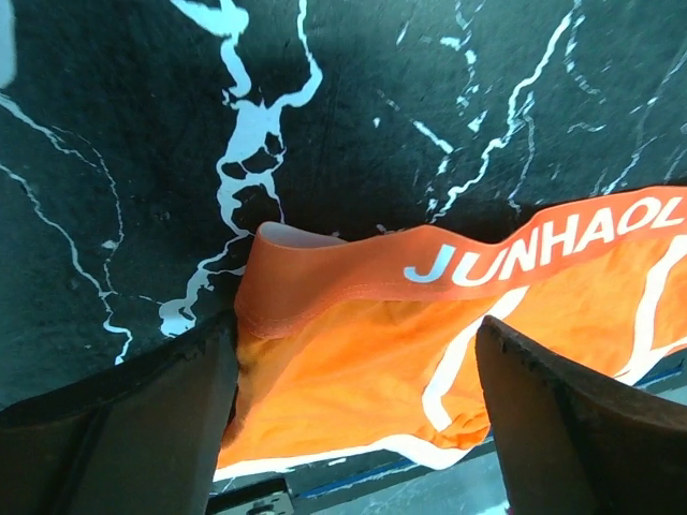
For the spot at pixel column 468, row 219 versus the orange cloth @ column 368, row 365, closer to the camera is the spot at pixel column 468, row 219.
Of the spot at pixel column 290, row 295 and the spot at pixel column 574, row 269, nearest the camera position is the spot at pixel column 290, row 295.
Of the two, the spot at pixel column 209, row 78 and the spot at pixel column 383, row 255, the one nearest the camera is the spot at pixel column 209, row 78.
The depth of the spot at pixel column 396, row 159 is 13 centimeters.
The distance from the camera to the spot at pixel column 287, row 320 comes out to 13 centimeters.
